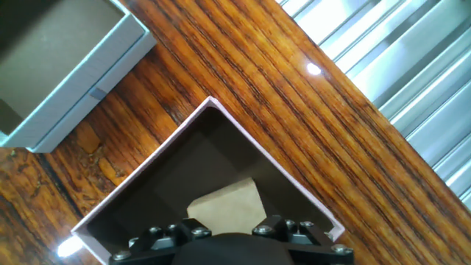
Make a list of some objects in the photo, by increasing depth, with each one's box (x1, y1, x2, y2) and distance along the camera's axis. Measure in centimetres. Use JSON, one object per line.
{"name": "beige wooden block", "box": [187, 178, 266, 235], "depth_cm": 25.8}
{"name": "light blue box", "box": [0, 0, 156, 152], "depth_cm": 29.2}
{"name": "pink open box", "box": [72, 97, 344, 264], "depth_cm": 32.6}

